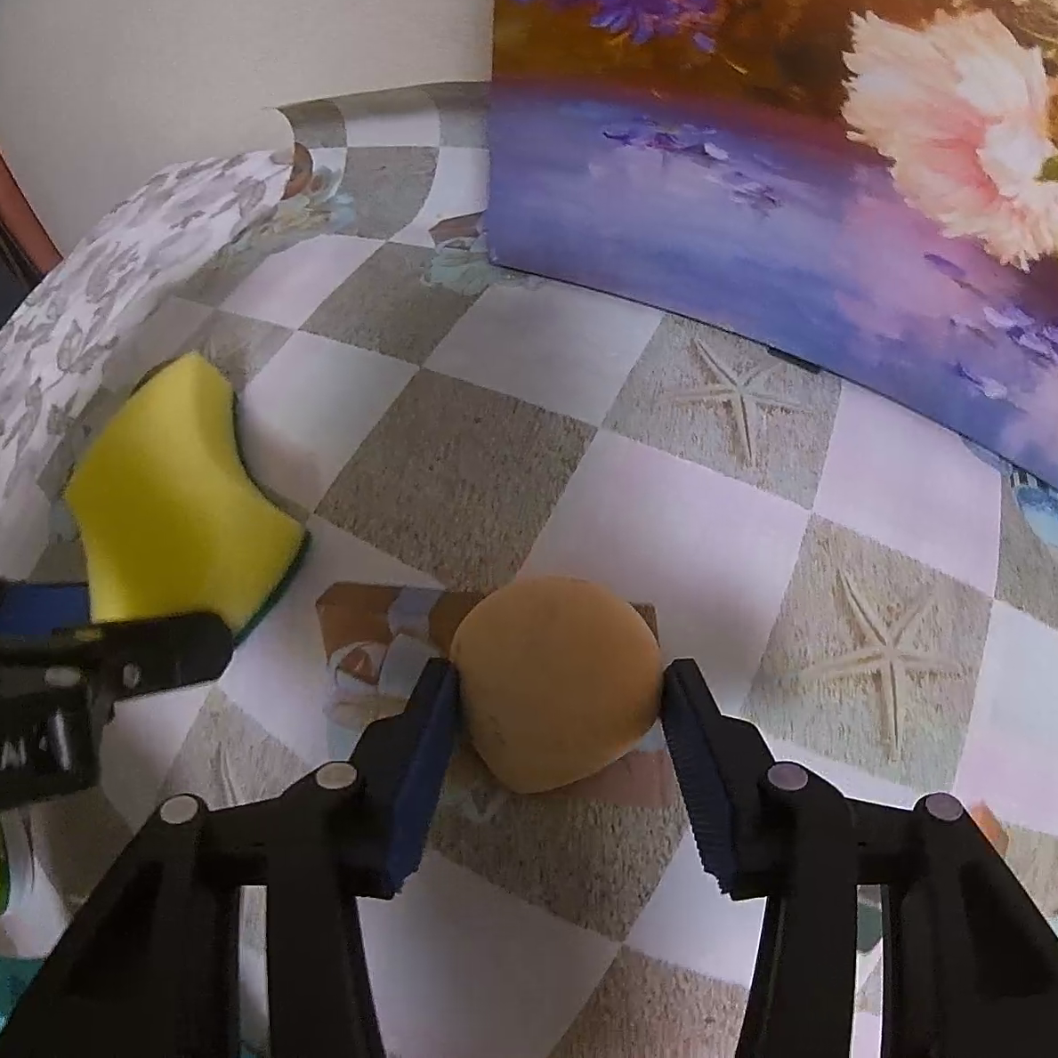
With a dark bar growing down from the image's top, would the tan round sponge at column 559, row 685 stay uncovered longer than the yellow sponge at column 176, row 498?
Yes.
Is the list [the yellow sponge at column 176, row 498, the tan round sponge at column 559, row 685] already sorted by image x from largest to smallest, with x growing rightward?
No.
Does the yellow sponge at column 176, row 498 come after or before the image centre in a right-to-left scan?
After.
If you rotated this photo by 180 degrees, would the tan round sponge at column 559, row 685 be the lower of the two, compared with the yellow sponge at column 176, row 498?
No.
